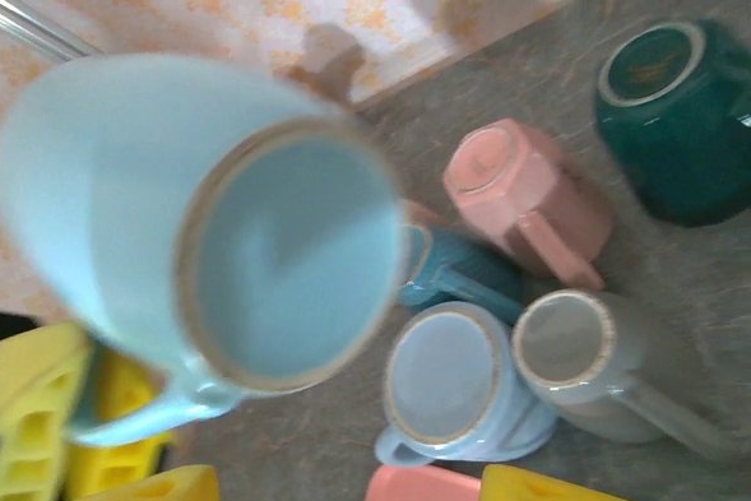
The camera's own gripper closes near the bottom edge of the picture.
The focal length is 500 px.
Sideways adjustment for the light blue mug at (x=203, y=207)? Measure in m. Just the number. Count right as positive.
-0.024
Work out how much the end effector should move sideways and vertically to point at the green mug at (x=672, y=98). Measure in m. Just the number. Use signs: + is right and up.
(0.159, 0.056)
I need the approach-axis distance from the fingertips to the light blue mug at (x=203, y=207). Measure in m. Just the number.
0.012
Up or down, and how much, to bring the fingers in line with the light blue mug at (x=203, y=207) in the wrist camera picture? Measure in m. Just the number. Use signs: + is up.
0.051
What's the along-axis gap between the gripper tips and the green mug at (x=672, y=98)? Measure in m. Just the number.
0.193
